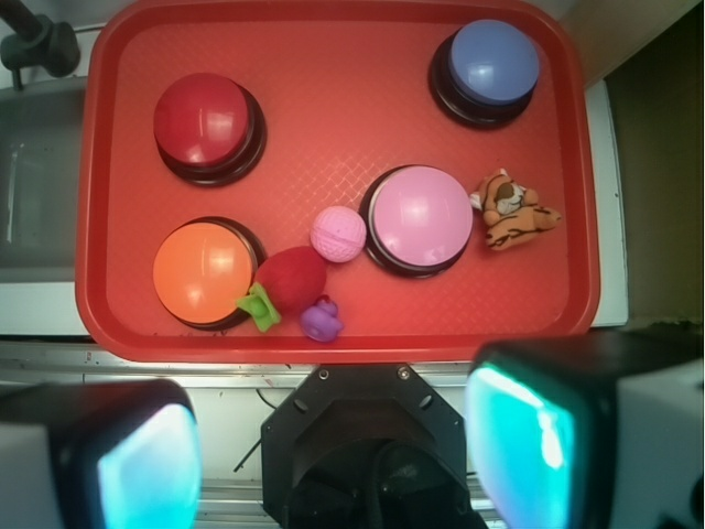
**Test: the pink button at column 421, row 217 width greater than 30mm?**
yes

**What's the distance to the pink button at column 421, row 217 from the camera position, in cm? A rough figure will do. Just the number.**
25

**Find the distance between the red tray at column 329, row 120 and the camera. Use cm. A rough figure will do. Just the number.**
30

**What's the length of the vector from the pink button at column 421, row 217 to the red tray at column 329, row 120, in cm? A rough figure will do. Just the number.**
11

